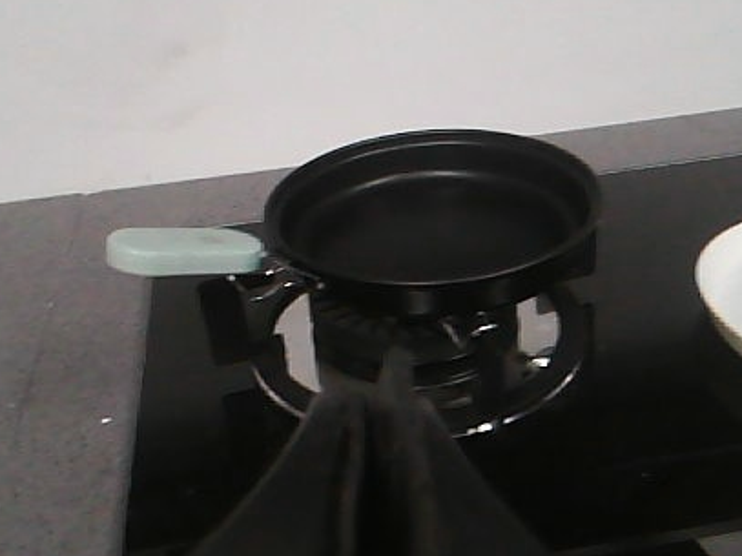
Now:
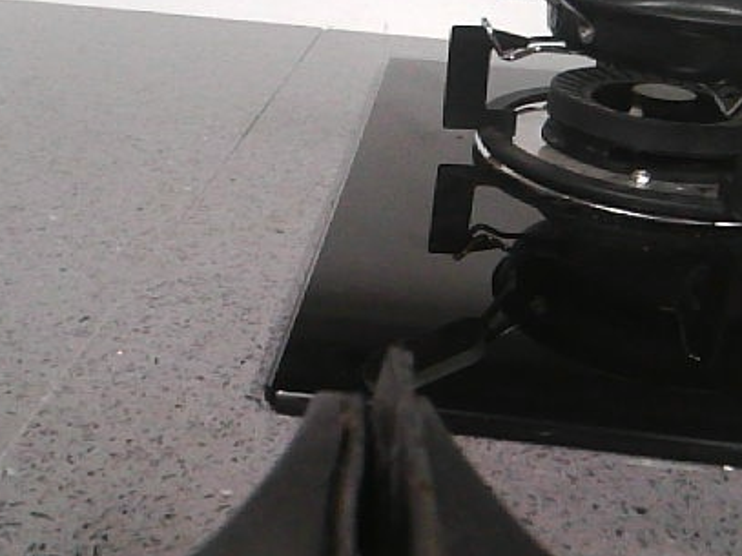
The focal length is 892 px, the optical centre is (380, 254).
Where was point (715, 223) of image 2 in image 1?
[473, 428]
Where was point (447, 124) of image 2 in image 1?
[219, 363]
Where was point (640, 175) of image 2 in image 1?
hidden
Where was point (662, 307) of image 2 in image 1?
out of view
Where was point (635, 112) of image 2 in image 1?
[387, 324]
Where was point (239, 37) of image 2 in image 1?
out of view
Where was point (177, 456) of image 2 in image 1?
out of view
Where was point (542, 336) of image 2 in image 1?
out of view
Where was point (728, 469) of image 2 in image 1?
out of view
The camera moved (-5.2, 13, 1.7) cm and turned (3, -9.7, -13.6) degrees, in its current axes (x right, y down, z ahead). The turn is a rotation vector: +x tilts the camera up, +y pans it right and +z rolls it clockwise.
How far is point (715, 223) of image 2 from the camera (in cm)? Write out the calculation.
In image 1: (473, 428)
Lens distortion: small
With the camera's turn undone = (473, 428) rotated by (-3, 9.7, 13.6) degrees = (579, 519)
Parallax in y = 519 - 223 = 296 px
Pixels from centre = 519 - 254 = 265 px
Depth = (focal length · move down - pixels from centre · move ahead) / parallax = (892 · 13 - 265 · 1.7) / 296 = (11596 - 450.5) / 296 = 11145.5 / 296 = 37.7 cm
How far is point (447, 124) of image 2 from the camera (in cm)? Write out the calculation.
In image 1: (219, 363)
Lens distortion: small
With the camera's turn undone = (219, 363) rotated by (-3, 9.7, 13.6) degrees = (344, 385)
Parallax in y = 385 - 124 = 261 px
Pixels from centre = 385 - 254 = 131 px
Depth = (focal length · move down - pixels from centre · move ahead) / parallax = (892 · 13 - 131 · 1.7) / 261 = (11596 - 222.7) / 261 = 11373.3 / 261 = 43.6 cm
